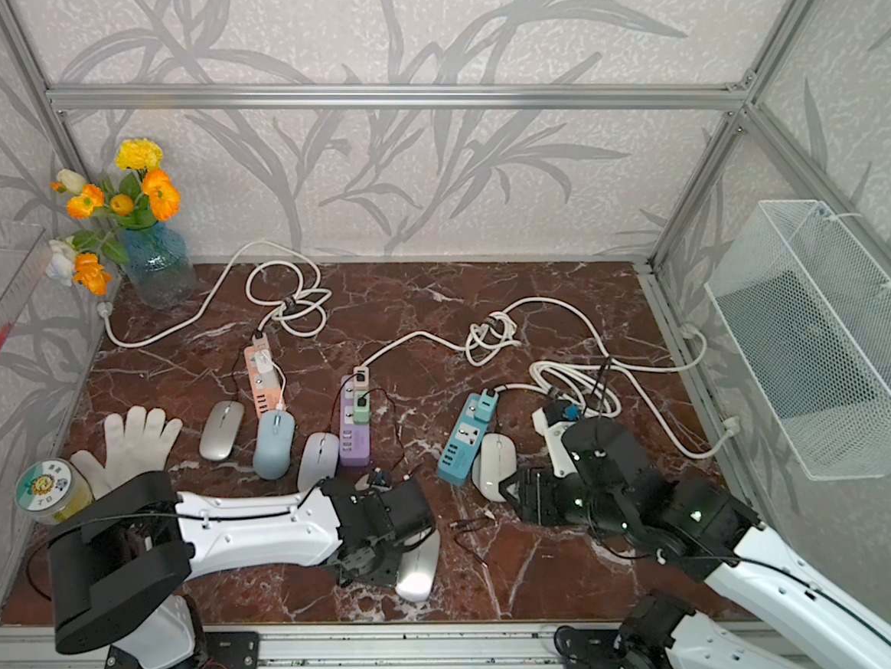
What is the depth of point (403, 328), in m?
1.120
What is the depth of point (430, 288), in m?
1.188
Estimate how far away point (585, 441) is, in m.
0.579
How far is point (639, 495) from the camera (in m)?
0.559
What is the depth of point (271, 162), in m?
1.088
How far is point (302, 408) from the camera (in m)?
1.002
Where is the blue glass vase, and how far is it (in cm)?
(159, 267), 107.6 cm
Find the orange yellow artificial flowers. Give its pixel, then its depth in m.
(142, 195), 0.808 m
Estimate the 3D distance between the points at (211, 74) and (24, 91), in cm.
30.4
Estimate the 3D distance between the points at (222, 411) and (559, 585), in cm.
59.4
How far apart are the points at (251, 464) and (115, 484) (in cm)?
21.3
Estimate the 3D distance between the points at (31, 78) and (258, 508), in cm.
80.7
